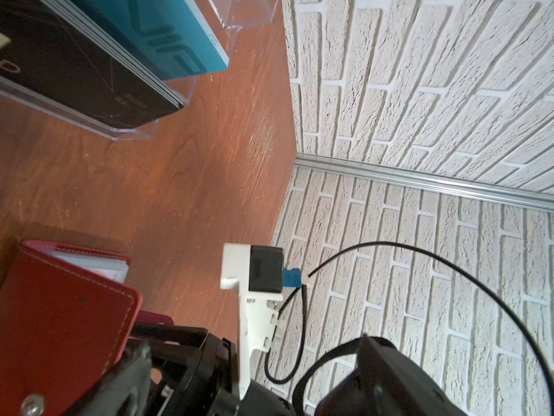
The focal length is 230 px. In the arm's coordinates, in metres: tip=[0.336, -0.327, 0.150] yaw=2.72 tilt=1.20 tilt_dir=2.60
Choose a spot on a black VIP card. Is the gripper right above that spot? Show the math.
Black VIP card: at (15, 38)
Spot straight below the gripper: (34, 262)
Error right in the picture ≈ 0.017 m (as if seen from straight overhead; perspective puts the point's pixel left of the landing spot)
Error up in the picture ≈ 0.099 m
Picture right, in the arm's axes = (cos(yaw), sin(yaw)) = (cos(2.72), sin(2.72)) = (-0.912, 0.409)
Picture up, in the arm's axes = (-sin(yaw), cos(yaw)) = (-0.409, -0.912)
Move = error right * picture right + error up * picture up = 0.017 * (-0.912, 0.409) + 0.099 * (-0.409, -0.912) = (-0.056, -0.083) m
Goal = tip + move = (0.336, -0.327) + (-0.056, -0.083) = (0.280, -0.410) m
Length of the move = sqrt((-0.056)^2 + (-0.083)^2) = 0.100 m
Lined up (within 0.02 m)? 0.100 >= 0.02, so no
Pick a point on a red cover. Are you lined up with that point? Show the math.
Red cover: at (52, 338)
Spot straight below the gripper: (34, 262)
Error right in the picture ≈ -0.025 m (as if seen from straight overhead; perspective puts the point's pixel right of the landing spot)
Error up in the picture ≈ -0.006 m
Picture right, in the arm's axes = (cos(yaw), sin(yaw)) = (cos(2.72), sin(2.72)) = (-0.912, 0.409)
Picture up, in the arm's axes = (-sin(yaw), cos(yaw)) = (-0.409, -0.912)
Move = error right * picture right + error up * picture up = -0.025 * (-0.912, 0.409) + (-0.006) * (-0.409, -0.912) = (0.025, -0.005) m
Goal = tip + move = (0.336, -0.327) + (0.025, -0.005) = (0.361, -0.332) m
Length of the move = sqrt(0.025^2 + (-0.005)^2) = 0.025 m
Lined up (within 0.02 m)? 0.025 >= 0.02, so no
